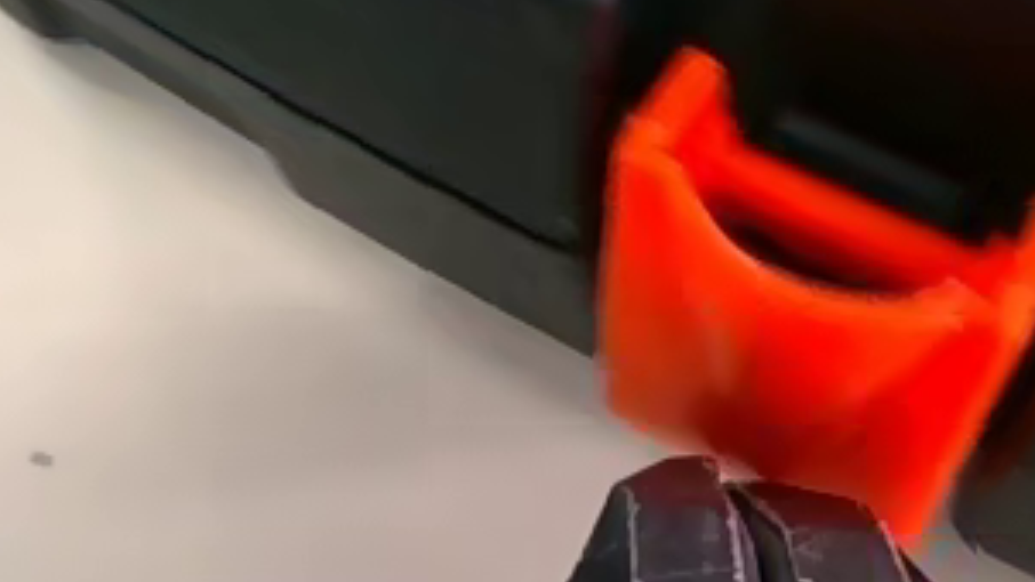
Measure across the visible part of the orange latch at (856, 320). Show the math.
True size ≈ 2.9 cm
Edges: (603, 215), (1008, 384)
Size in pixels = √((1008 - 603)² + (384 - 215)²) = 439 px
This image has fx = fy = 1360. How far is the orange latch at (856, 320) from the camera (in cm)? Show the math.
Depth = focal length × true size / size in pixels = 1360 × 2.9 / 439 = 9.0 cm
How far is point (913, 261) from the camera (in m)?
0.090
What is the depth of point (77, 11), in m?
0.147
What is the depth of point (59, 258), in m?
0.148
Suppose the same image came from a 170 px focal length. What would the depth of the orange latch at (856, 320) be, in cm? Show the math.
Depth = focal length × true size / size in pixels = 170 × 2.9 / 439 = 1.1 cm
